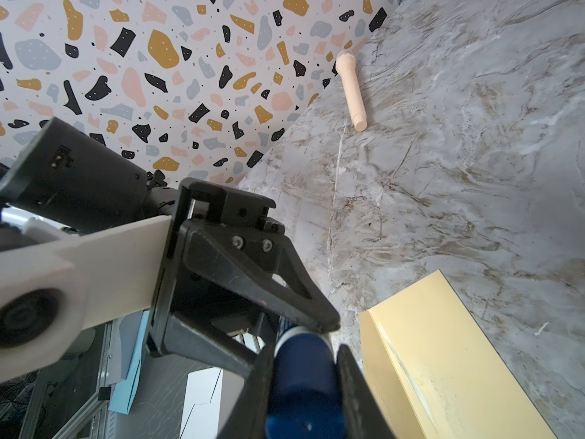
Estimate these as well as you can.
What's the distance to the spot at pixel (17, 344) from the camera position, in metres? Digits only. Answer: 0.09
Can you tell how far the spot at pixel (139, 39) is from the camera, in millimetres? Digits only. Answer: 533
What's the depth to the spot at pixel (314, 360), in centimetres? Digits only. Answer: 8
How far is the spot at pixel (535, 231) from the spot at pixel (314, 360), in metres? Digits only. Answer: 0.34
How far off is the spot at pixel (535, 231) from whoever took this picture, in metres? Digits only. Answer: 0.27
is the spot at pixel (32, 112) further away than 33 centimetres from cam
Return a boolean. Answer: True
